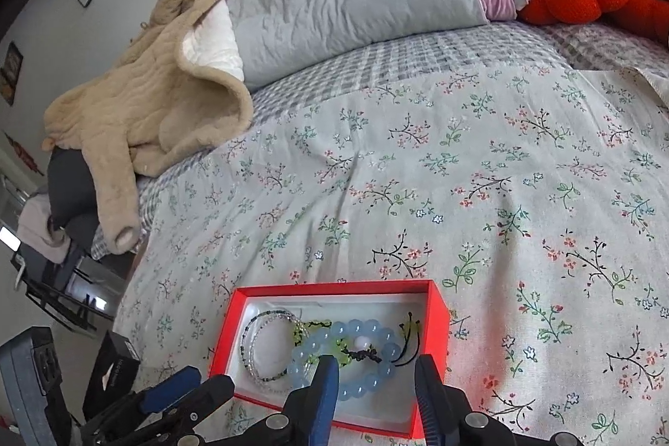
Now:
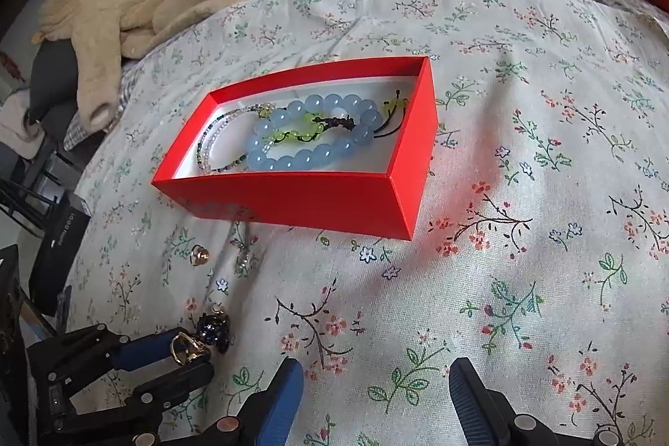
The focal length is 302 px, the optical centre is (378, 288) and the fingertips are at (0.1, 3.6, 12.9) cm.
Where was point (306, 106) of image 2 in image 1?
[332, 332]
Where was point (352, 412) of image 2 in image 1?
out of view
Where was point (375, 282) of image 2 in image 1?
out of view
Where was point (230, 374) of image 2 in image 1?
out of view
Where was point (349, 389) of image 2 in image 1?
out of view
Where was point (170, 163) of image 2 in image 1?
[219, 359]
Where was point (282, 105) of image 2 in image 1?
[308, 314]
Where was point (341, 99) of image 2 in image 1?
[362, 324]
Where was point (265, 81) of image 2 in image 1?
[289, 287]
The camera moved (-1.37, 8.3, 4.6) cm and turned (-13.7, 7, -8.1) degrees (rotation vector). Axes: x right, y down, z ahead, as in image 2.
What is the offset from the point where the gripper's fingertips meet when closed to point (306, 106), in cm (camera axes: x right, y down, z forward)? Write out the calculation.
Same point in image 1: (332, 332)
Lens distortion: too large to triangulate
Estimated depth: about 15.1 cm
Right of the camera: about -4.3 cm
Down from the camera: about -10.7 cm
From the fingertips = (right, down, depth) - fingertips = (-4.3, -10.7, 15.1) - (0.1, 3.6, 12.9) = (-4.4, -14.3, 2.2) cm
Is that point where the fingertips would close? no
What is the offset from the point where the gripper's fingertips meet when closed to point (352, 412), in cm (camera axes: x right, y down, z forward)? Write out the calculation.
Same point in image 1: out of view, so can't triangulate
Estimated depth: about 13.7 cm
Right of the camera: about -1.3 cm
Down from the camera: about 6.0 cm
From the fingertips = (right, down, depth) - fingertips = (-1.3, 6.0, 13.7) - (0.1, 3.6, 12.9) = (-1.4, 2.4, 0.8) cm
Is that point where the fingertips would close? no
